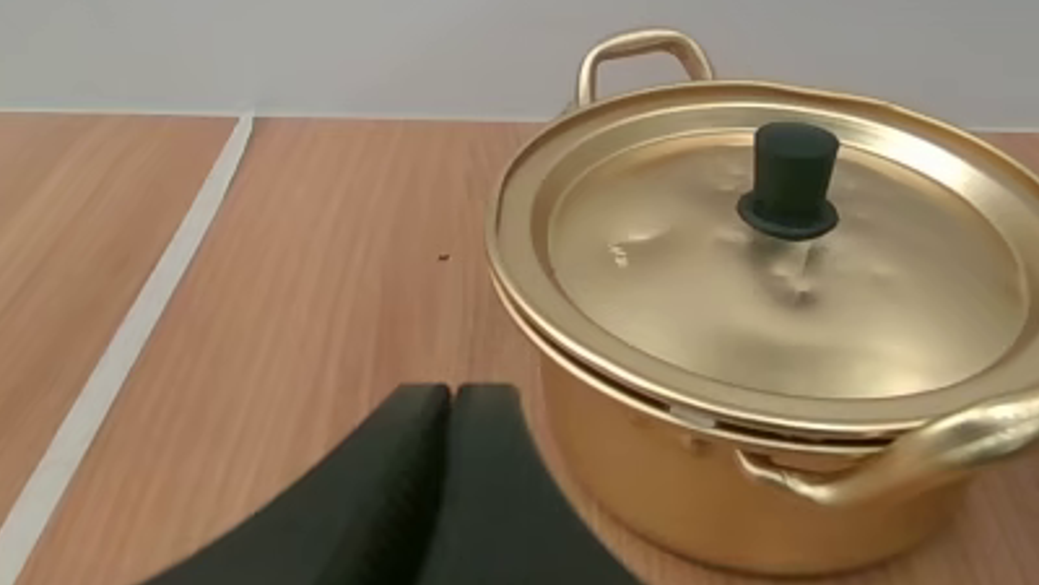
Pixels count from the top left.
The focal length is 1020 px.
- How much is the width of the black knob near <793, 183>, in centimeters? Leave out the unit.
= 2.1
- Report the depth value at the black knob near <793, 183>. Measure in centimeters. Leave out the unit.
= 27.0
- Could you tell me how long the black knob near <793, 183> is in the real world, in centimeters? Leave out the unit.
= 3.2
